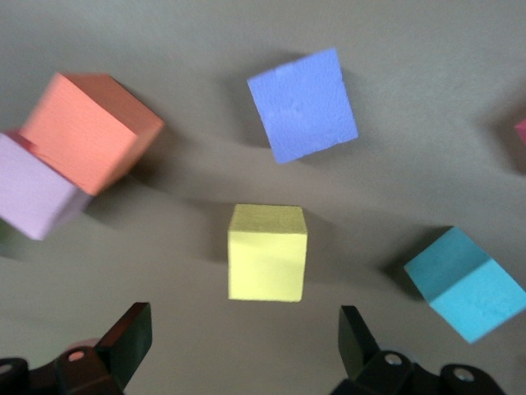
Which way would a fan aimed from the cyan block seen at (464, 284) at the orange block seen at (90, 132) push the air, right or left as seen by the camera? left
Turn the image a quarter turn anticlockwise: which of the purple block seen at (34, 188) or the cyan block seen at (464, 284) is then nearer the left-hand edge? the purple block
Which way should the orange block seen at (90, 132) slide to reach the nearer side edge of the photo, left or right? left
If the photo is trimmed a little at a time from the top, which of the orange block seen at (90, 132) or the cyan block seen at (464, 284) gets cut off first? the orange block
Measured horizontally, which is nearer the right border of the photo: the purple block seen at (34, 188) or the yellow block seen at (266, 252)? the yellow block
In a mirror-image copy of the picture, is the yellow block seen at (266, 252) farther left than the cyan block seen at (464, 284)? no
